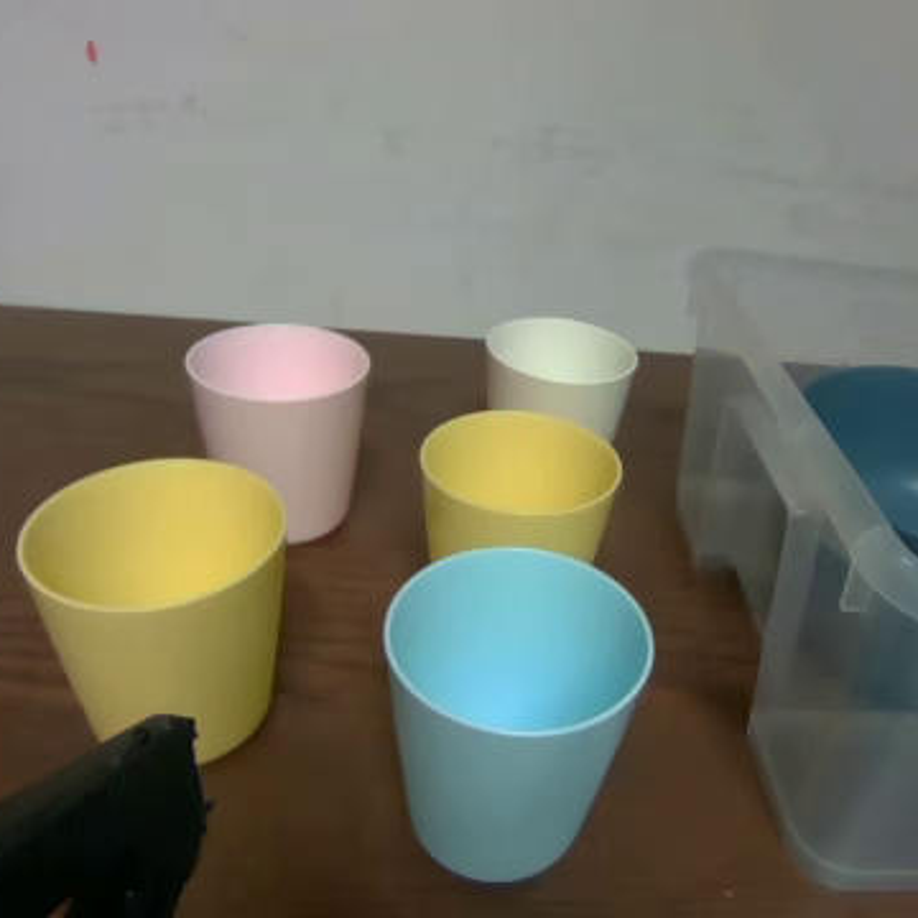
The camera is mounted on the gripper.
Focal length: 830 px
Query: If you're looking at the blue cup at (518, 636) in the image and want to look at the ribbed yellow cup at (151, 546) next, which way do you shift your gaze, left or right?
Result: Left
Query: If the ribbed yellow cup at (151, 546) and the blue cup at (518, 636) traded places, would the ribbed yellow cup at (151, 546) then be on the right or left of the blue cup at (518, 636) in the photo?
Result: Right
